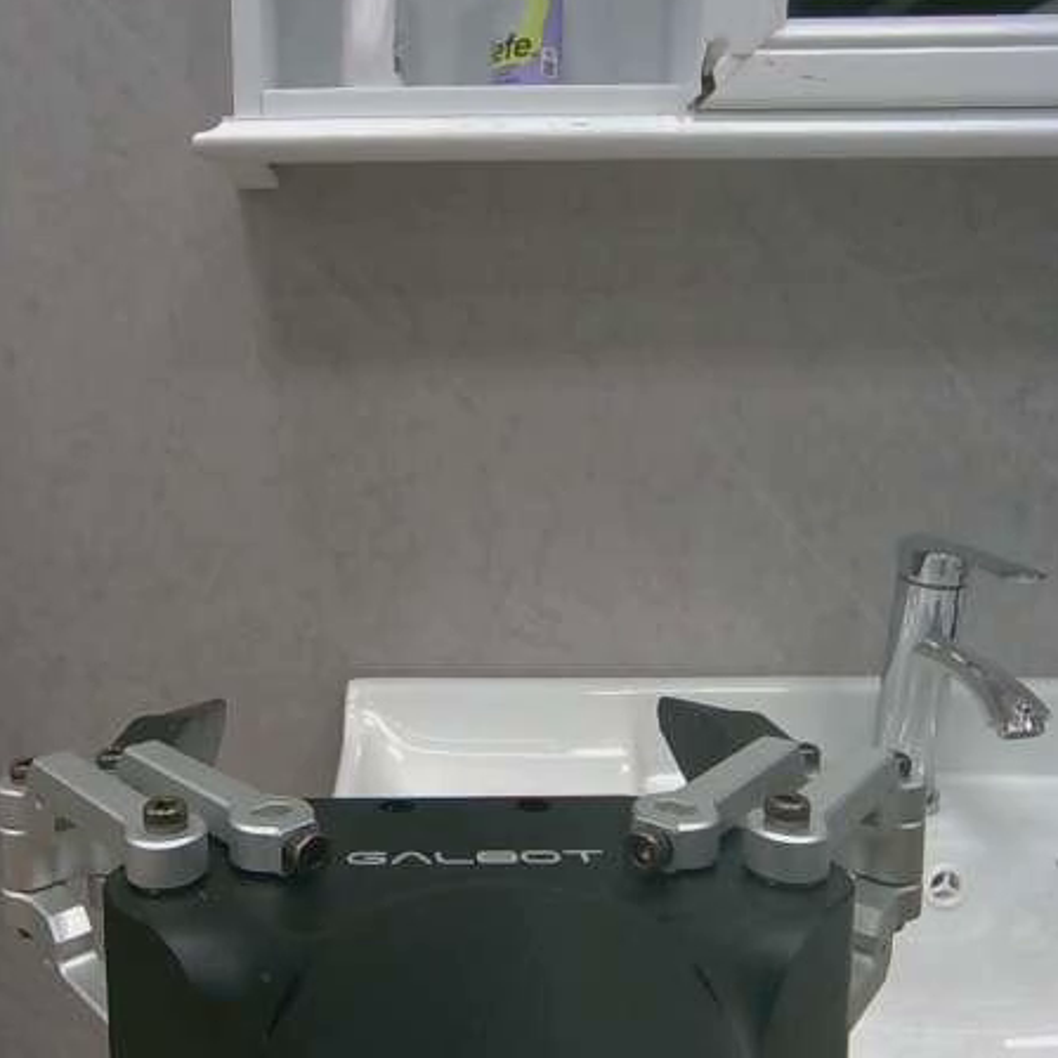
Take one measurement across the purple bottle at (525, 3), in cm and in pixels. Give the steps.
Actual size ≈ 3.9 cm
Edges: (498, 3), (562, 5)
Size in pixels = √((562 - 498)² + (5 - 3)²) = 64 px
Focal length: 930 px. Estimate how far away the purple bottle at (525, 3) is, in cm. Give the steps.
Distance from the camera = focal length × actual size / size in pixels = 930 × 3.9 / 64 = 56.7 cm
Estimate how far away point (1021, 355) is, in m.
0.662
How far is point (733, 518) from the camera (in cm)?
68.9
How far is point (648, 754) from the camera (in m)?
0.685
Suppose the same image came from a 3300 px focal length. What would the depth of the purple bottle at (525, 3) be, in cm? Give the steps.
Distance from the camera = focal length × actual size / size in pixels = 3300 × 3.9 / 64 = 201.1 cm
